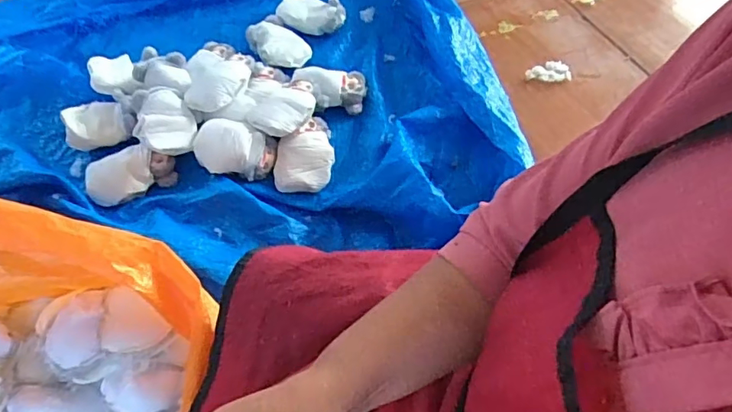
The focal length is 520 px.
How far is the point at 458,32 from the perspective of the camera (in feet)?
4.083

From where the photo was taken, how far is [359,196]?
0.999 meters

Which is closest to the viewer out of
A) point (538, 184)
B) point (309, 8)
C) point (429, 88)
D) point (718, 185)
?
point (718, 185)

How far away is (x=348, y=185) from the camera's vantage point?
3.421 ft

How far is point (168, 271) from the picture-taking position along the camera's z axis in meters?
0.674

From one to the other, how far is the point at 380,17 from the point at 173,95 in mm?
562

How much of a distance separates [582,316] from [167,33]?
138.7cm

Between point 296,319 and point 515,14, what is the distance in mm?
1182

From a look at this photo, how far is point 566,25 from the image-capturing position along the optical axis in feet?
4.565

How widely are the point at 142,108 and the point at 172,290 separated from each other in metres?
0.565

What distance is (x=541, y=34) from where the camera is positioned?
4.468ft

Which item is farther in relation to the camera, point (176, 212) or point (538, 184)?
point (176, 212)

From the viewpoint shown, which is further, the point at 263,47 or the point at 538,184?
the point at 263,47

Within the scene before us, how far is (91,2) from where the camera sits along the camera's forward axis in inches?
50.96

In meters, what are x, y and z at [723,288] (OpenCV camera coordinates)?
(0.127, 0.029, 0.190)

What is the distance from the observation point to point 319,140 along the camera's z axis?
1.093 meters

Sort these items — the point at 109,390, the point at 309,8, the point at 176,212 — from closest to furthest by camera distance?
the point at 109,390, the point at 176,212, the point at 309,8

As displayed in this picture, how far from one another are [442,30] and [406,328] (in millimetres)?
1018

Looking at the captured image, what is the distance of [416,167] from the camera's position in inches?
38.74

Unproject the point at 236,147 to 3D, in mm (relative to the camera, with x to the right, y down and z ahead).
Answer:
(-265, -119, 1043)

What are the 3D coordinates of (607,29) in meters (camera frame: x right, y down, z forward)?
(0.638, -0.470, 1.368)

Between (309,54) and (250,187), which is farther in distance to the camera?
(309,54)

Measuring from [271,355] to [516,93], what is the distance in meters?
0.956
